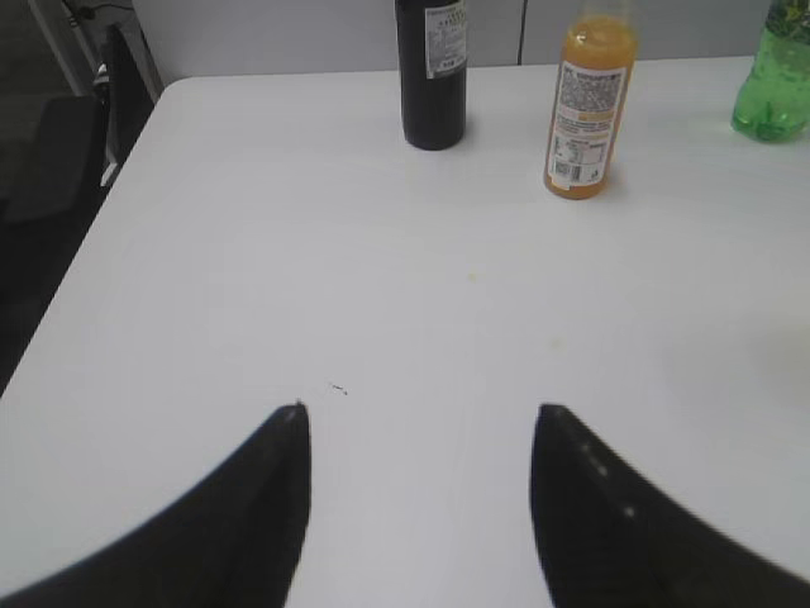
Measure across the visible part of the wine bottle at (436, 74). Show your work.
Real span ≈ 5.5 cm
Edge pixels: (400, 74), (465, 74)
Span in pixels = 465 - 400 = 65 px
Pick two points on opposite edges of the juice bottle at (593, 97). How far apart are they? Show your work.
Real span ≈ 4.8 cm
Edge pixels: (557, 89), (622, 105)
Span in pixels = √((622 - 557)² + (105 - 89)²) = 67 px
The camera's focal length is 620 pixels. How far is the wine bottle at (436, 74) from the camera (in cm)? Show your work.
Distance = focal length · real span / span in pixels = 620 · 5.5 / 65 = 52.5 cm
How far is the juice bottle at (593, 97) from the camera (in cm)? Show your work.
Distance = focal length · real span / span in pixels = 620 · 4.8 / 67 = 44.4 cm
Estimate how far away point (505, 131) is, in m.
0.59
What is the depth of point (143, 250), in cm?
49.1
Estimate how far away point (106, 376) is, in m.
0.41
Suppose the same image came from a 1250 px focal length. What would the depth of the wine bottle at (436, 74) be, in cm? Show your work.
Distance = focal length · real span / span in pixels = 1250 · 5.5 / 65 = 105.8 cm
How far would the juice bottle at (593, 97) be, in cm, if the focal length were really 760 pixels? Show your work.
Distance = focal length · real span / span in pixels = 760 · 4.8 / 67 = 54.4 cm
